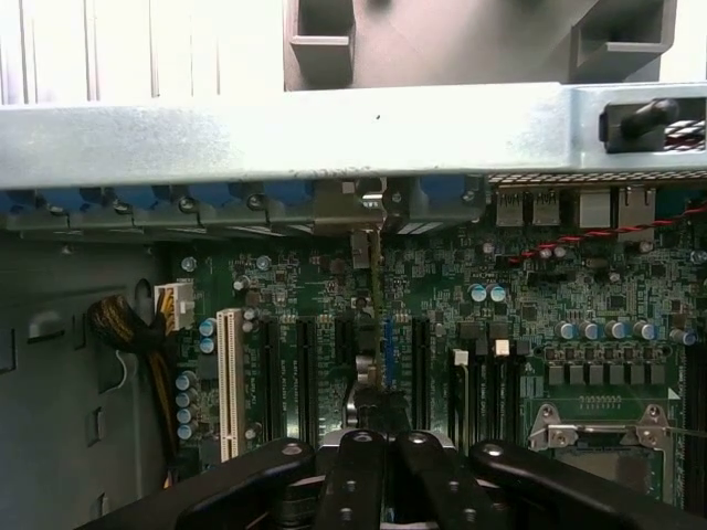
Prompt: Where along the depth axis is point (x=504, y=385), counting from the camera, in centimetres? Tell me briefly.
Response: From where the picture was taken, point (x=504, y=385) is about 23.0 cm away.

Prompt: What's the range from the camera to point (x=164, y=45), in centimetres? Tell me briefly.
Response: Relative to the camera, point (x=164, y=45) sits at a depth of 25.1 cm.

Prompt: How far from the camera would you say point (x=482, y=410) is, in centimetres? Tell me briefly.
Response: Point (x=482, y=410) is at a depth of 23.1 cm.

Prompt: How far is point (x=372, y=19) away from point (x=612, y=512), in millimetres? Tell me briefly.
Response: Measured in 3D, the distance from point (x=372, y=19) to point (x=612, y=512) is 250 mm.

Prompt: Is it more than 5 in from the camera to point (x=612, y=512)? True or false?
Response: False

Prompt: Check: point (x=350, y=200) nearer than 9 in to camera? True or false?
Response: True

